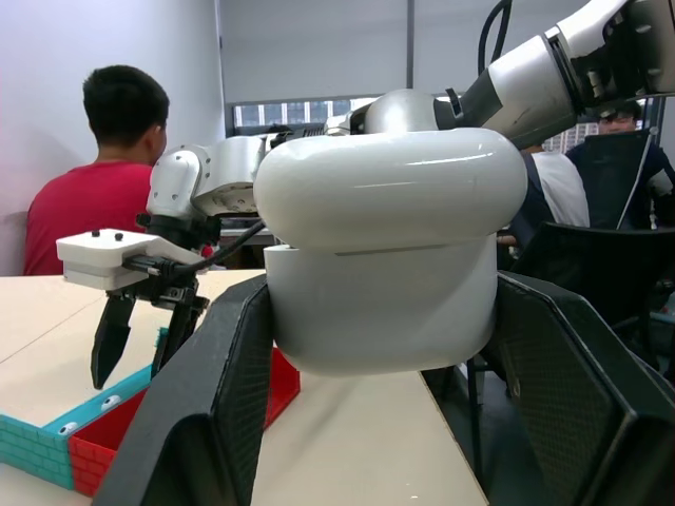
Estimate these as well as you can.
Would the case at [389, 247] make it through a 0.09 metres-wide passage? Yes.
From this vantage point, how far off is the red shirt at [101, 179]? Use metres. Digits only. 0.903
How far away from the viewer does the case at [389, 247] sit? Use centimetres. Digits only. 8.1
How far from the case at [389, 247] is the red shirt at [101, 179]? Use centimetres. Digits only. 99.2
